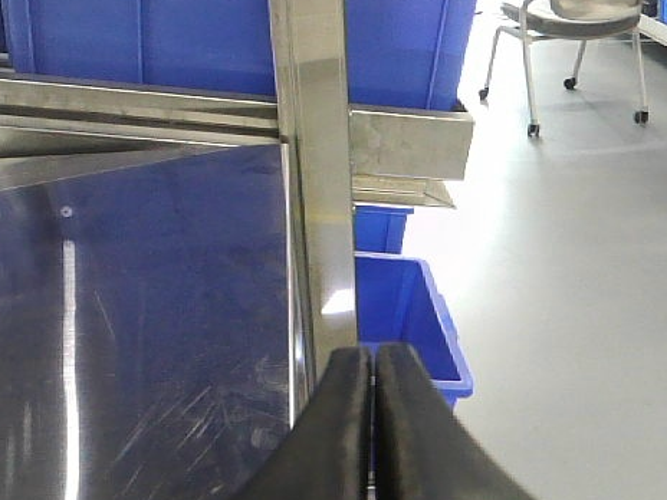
How far does the camera sit from the point at (516, 164)?
A. 1.4m B. 5.0m C. 2.6m
C
How far does the camera sit from the point at (618, 0)?
A. 2.7m B. 4.8m C. 8.4m
A
How far does the camera sit from the point at (465, 293)?
A. 1.2m B. 1.9m
B
How far does the camera sit from the point at (22, 344)?
A. 0.4m B. 0.2m
A
